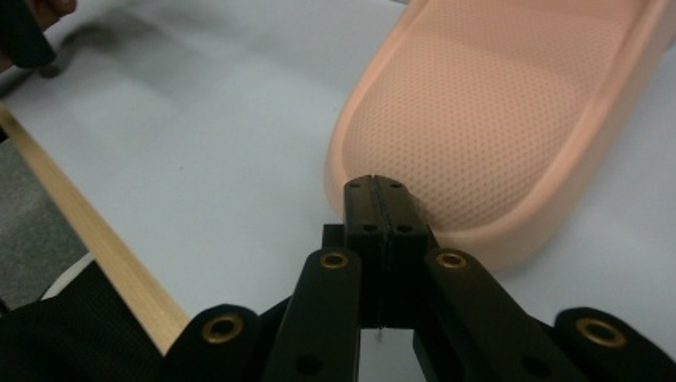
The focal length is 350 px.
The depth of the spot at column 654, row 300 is 10.3 centimeters.
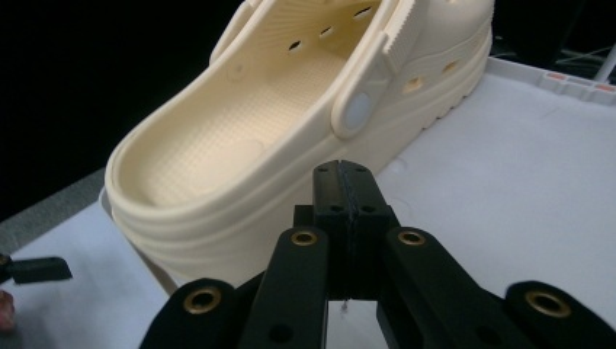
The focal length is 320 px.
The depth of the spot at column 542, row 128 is 19.4 centimeters.
